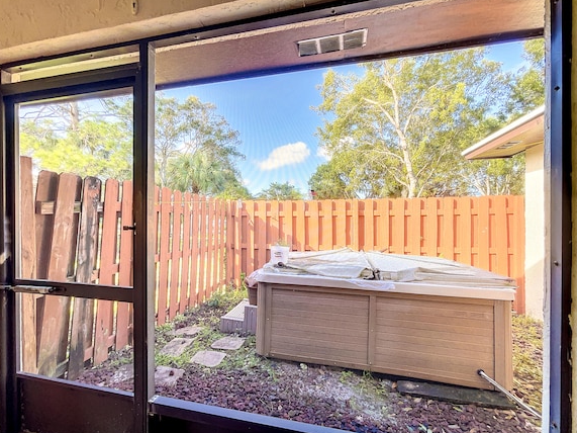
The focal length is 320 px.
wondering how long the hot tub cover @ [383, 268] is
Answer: 215.7cm
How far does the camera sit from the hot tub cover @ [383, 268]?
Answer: 259.6cm
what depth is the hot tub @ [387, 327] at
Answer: 240.6cm
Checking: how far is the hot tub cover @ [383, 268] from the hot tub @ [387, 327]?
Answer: 45.9cm
